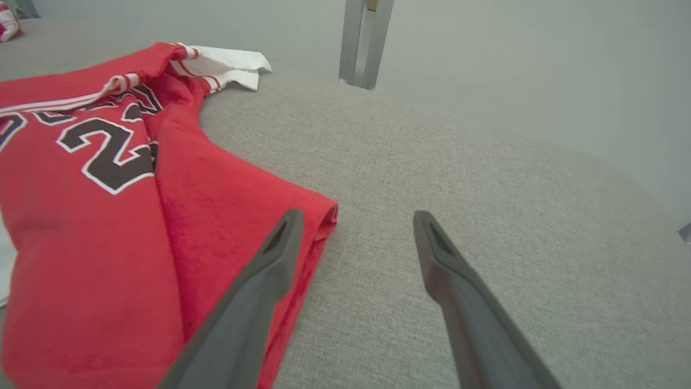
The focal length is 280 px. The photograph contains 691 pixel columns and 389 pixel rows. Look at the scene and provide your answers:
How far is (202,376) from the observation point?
0.172 feet

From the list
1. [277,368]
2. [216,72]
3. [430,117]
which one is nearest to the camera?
[277,368]

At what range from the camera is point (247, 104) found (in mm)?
299

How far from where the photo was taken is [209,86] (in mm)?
293

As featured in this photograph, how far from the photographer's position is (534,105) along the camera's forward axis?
0.608 meters

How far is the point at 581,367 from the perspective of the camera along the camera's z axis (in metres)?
0.165

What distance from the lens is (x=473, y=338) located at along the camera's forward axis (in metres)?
0.063

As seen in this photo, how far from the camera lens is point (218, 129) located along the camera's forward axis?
10.28 inches

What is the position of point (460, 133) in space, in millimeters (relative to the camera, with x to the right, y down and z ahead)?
(140, -74, 336)

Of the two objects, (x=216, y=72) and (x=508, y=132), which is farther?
(x=508, y=132)

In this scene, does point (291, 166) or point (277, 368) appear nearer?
point (277, 368)

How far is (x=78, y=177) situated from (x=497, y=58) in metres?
0.680

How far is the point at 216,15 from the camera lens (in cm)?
66.4

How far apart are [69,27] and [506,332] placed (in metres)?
0.645

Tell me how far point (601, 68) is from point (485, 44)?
233 mm

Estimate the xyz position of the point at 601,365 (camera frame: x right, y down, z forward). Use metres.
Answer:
(0.163, 0.109, 0.168)

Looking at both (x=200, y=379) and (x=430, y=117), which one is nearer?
(x=200, y=379)

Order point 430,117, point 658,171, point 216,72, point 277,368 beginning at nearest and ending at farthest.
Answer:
1. point 277,368
2. point 216,72
3. point 430,117
4. point 658,171

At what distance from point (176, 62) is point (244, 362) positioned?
30.9 centimetres

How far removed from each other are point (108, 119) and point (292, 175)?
14.3cm

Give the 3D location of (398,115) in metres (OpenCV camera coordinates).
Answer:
(0.066, -0.097, 0.341)

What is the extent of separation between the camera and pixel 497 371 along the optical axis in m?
0.056

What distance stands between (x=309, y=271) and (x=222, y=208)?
6.6 cm
